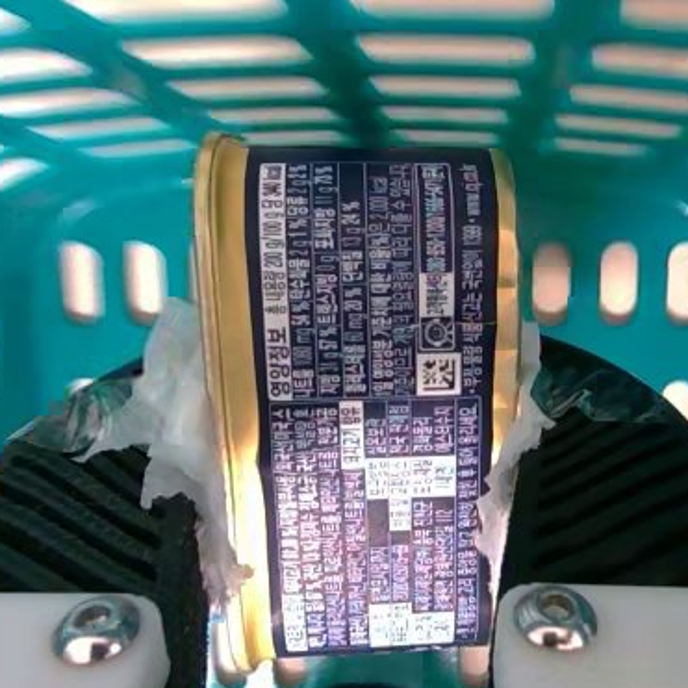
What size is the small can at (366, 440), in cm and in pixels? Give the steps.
Actual size ≈ 7.9 cm
Endpoints: (351, 149), (378, 649)
Size in the image = √((378 - 351)² + (649 - 149)²) = 501 px
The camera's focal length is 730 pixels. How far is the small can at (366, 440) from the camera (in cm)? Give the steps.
Depth = focal length × actual size / size in the image = 730 × 7.9 / 501 = 11.5 cm
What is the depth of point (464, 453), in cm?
11.2
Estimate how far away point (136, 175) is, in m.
0.177
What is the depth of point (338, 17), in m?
0.093
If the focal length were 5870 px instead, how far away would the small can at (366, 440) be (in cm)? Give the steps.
Depth = focal length × actual size / size in the image = 5870 × 7.9 / 501 = 92.6 cm
